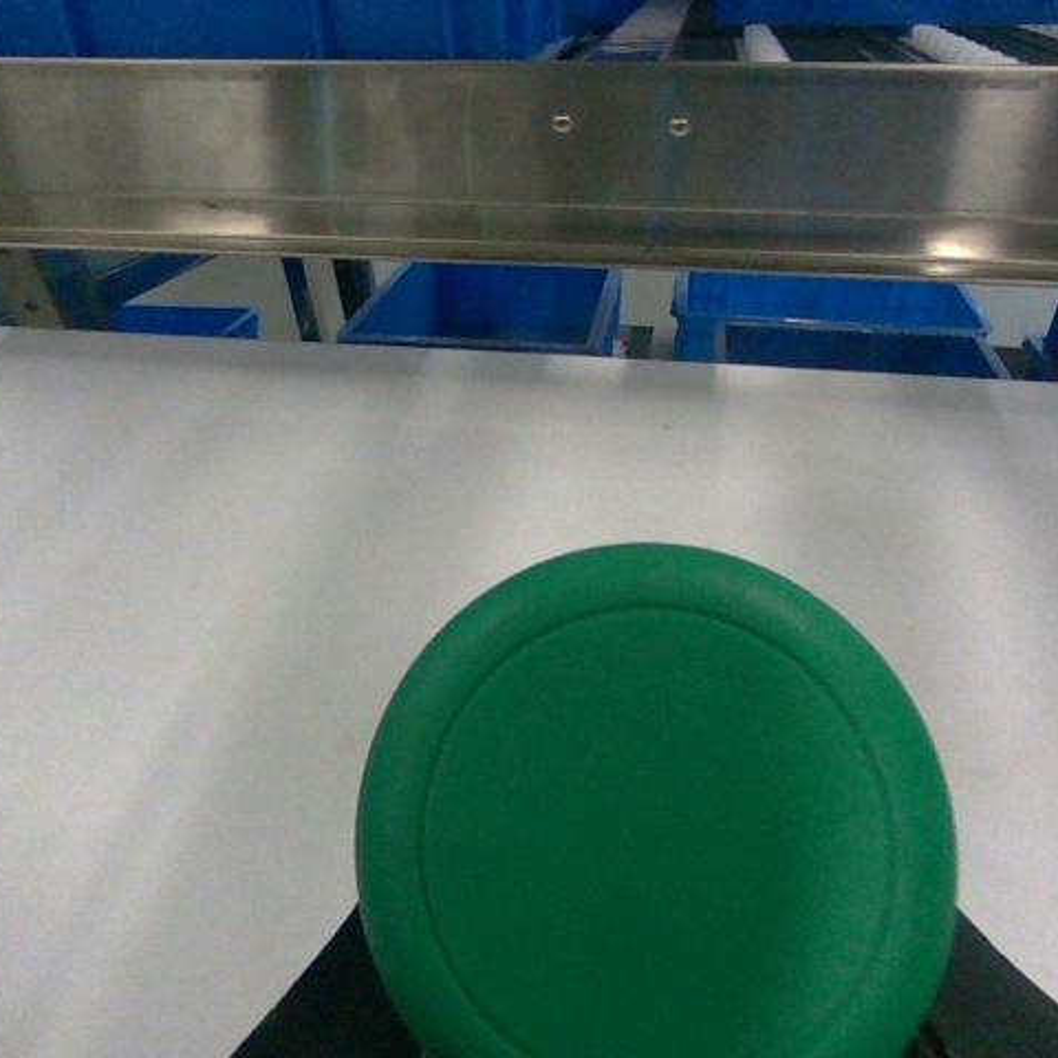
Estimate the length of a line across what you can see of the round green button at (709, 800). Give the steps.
Real size ≈ 4.2 cm
Edge pixels: (360, 800), (948, 800)
Size in the image = 948 - 360 = 588 px
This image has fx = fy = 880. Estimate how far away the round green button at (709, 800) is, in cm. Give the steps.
Distance = focal length * real size / size in the image = 880 * 4.2 / 588 = 6.3 cm
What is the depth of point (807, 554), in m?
0.411
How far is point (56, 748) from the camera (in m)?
0.358
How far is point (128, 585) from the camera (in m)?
0.419
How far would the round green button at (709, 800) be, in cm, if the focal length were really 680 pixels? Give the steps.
Distance = focal length * real size / size in the image = 680 * 4.2 / 588 = 4.9 cm
